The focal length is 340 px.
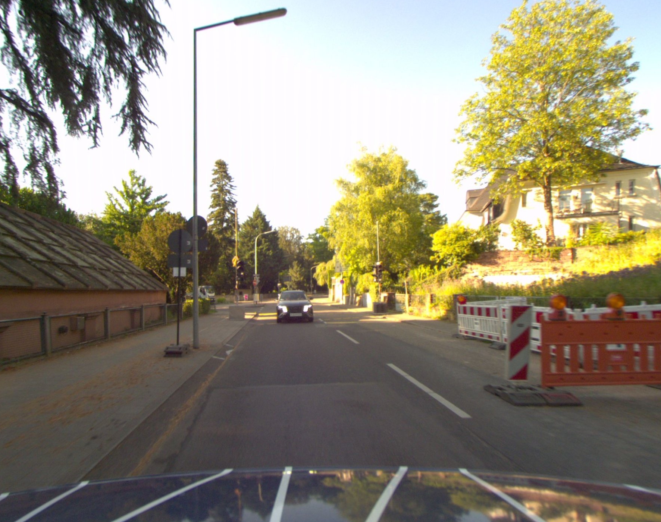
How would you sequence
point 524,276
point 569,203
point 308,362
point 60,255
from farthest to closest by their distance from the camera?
1. point 569,203
2. point 524,276
3. point 60,255
4. point 308,362

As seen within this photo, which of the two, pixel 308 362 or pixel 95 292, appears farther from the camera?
pixel 95 292

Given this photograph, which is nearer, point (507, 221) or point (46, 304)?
point (46, 304)

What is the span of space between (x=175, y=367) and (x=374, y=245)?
24570mm

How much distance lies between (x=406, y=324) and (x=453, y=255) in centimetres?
1213

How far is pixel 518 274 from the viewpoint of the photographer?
26.6 meters

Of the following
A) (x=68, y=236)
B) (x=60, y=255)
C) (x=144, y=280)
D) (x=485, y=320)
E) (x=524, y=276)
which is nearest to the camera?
(x=485, y=320)

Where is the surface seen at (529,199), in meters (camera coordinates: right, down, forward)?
(16.92, -5.08, 32.75)

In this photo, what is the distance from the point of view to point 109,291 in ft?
36.9

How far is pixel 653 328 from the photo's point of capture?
6835 mm

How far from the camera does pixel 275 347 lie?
990 centimetres

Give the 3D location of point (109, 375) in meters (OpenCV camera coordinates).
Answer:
(-4.27, 2.19, 5.86)

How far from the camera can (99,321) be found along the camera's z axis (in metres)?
10.7

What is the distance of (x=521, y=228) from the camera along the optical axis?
1087 inches

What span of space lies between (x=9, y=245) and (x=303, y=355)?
9.24m

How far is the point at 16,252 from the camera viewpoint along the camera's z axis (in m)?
8.80

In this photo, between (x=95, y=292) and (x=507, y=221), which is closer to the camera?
(x=95, y=292)

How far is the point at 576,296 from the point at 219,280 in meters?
61.4

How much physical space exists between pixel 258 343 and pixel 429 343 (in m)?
5.59

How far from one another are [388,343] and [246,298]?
53769 millimetres

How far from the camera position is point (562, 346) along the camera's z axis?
15.9ft

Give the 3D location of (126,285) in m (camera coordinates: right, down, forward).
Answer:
(-8.54, 1.02, 13.16)

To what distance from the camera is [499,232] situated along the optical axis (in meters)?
29.8
